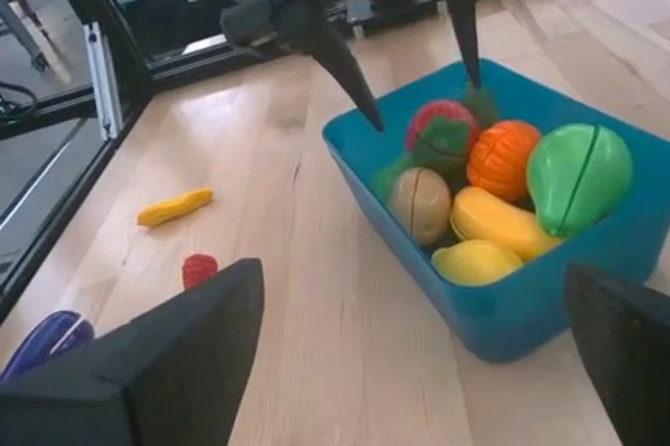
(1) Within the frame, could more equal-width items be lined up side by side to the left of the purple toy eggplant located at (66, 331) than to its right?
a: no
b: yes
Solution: a
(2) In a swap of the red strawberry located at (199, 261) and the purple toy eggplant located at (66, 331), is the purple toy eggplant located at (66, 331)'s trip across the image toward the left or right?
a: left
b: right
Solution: b
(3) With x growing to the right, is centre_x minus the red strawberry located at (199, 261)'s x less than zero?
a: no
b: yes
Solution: a
